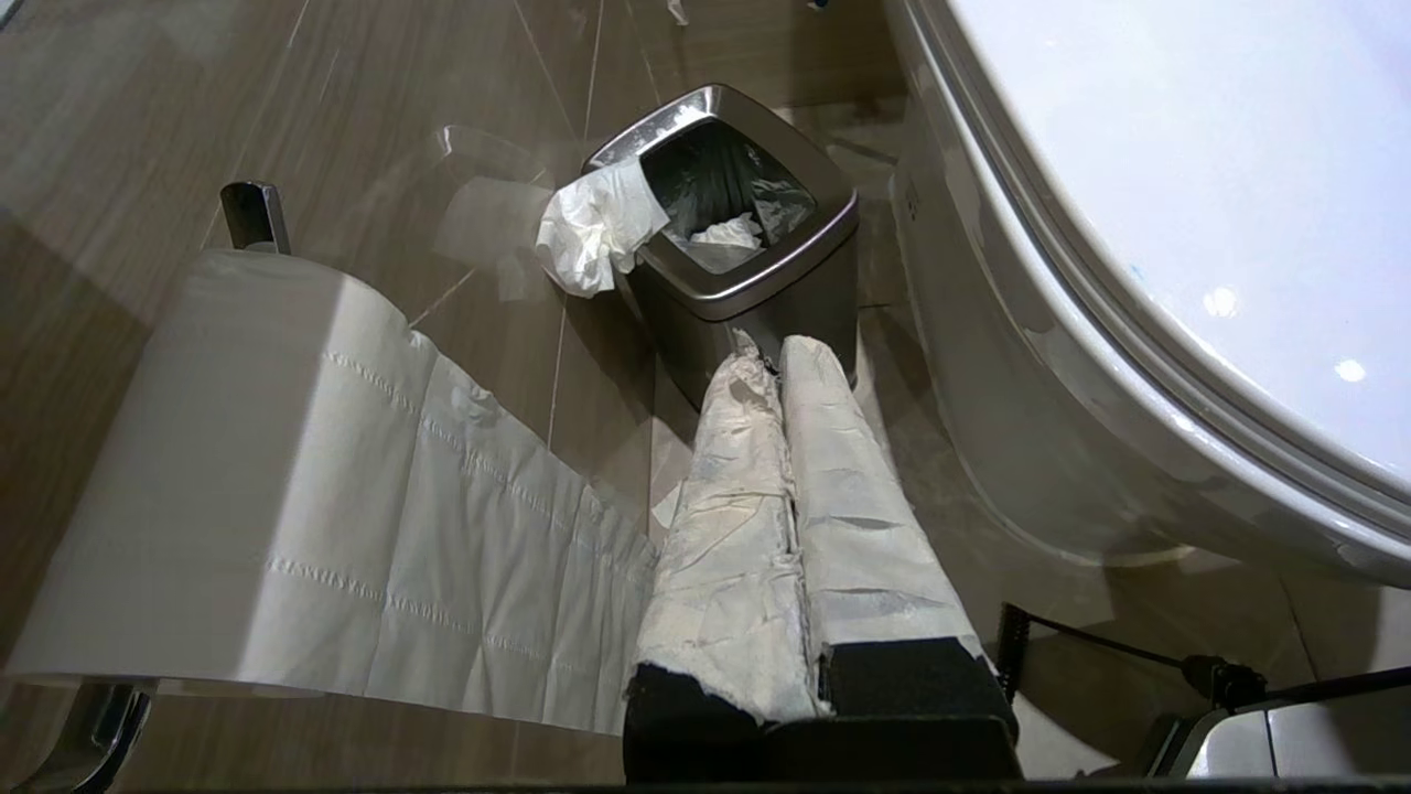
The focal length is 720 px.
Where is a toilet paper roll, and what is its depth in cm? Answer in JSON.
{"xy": [340, 538], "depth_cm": 16.9}
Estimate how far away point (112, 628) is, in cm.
13.8
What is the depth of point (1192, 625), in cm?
62.5
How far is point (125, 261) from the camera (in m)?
0.212
